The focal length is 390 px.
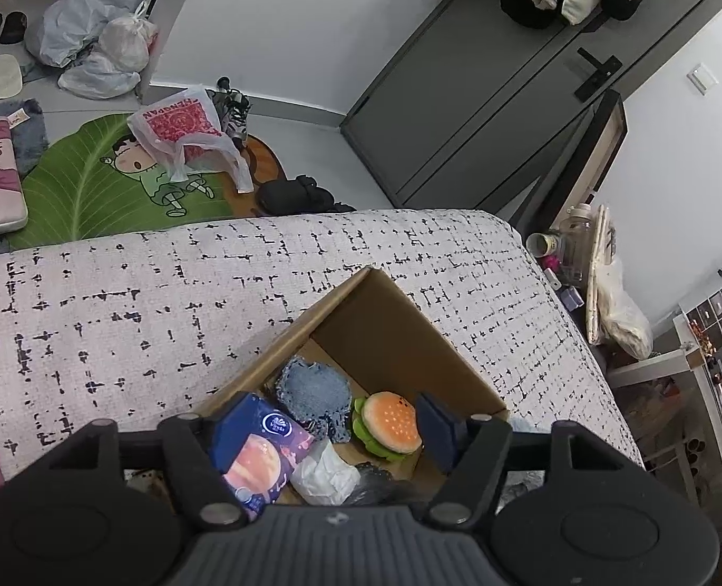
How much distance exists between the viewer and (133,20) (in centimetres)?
79.1

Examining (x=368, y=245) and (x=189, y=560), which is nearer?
(x=189, y=560)

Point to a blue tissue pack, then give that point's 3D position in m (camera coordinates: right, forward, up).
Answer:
(255, 455), at (-0.060, 0.206, -0.093)

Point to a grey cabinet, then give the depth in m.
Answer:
(497, 86), 1.213 m

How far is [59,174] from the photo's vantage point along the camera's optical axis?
0.702 meters

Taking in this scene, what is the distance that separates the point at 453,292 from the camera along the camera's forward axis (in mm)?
504

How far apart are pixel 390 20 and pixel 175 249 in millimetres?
1432

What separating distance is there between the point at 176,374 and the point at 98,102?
113.4cm

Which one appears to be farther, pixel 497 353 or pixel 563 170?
pixel 563 170

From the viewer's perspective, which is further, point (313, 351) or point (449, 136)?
point (449, 136)

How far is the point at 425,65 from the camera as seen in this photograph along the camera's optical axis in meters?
1.379

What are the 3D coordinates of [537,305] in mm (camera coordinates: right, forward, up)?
(320, 661, -20)

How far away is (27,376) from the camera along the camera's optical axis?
16.4 centimetres

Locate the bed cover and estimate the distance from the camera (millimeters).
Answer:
[128, 313], 229 millimeters

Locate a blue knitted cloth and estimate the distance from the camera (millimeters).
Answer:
(313, 391), 271 millimeters

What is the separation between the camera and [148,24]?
842 mm

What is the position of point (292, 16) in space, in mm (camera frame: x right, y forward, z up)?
(-210, 1048, 919)

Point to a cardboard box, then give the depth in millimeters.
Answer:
(393, 317), 286 millimeters

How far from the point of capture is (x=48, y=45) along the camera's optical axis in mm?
721

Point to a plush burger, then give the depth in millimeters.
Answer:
(390, 422), 279 millimeters

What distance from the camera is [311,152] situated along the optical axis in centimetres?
144.3

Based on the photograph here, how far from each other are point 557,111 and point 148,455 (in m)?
1.408

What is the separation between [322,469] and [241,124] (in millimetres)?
1144
